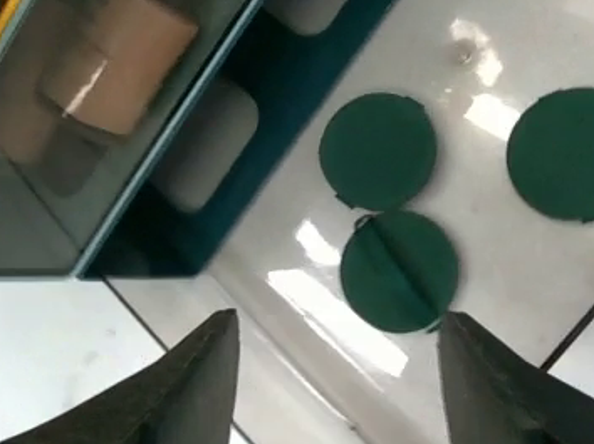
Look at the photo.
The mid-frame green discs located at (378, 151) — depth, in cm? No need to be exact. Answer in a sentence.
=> The distance between the lens and the mid-frame green discs located at (378, 151) is 29 cm.
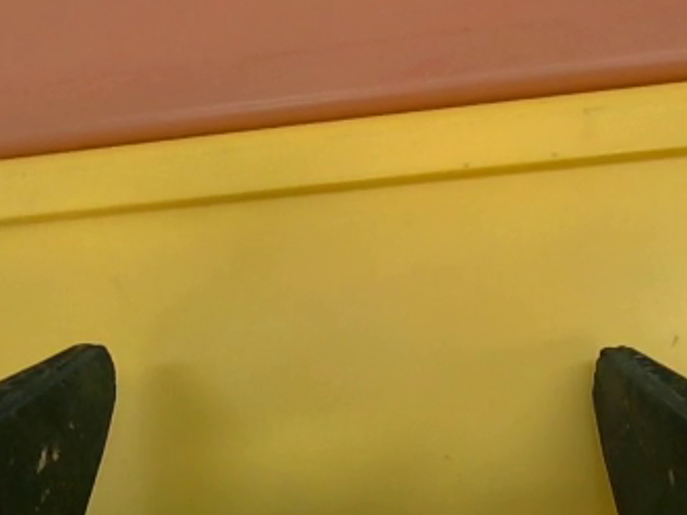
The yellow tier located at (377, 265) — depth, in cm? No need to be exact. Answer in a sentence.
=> The distance between the lens and the yellow tier located at (377, 265) is 17 cm.
